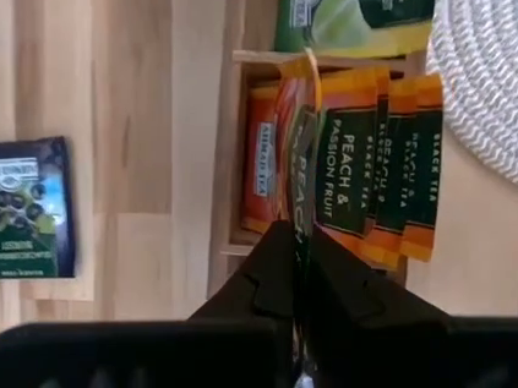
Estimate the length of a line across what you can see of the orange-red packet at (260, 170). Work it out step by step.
Actual span ≈ 6.1 cm
Edges: (257, 231), (266, 86)
Span in the image = √((266 - 257)² + (231 - 86)²) = 145 px
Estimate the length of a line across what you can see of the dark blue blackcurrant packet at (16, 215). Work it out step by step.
Actual span ≈ 7.4 cm
Edges: (11, 142), (21, 277)
Span in the image = √((21 - 11)² + (277 - 142)²) = 135 px
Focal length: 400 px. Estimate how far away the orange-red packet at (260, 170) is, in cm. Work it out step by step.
Depth = focal length × actual span / span in the image = 400 × 6.1 / 145 = 16.8 cm
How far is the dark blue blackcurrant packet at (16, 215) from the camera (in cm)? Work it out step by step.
Depth = focal length × actual span / span in the image = 400 × 7.4 / 135 = 21.9 cm
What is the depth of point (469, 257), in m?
0.20
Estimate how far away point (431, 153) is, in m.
0.14
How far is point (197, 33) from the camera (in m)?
0.20
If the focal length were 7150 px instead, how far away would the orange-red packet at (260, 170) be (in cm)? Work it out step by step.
Depth = focal length × actual span / span in the image = 7150 × 6.1 / 145 = 300.8 cm
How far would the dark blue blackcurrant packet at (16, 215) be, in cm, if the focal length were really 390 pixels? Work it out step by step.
Depth = focal length × actual span / span in the image = 390 × 7.4 / 135 = 21.4 cm
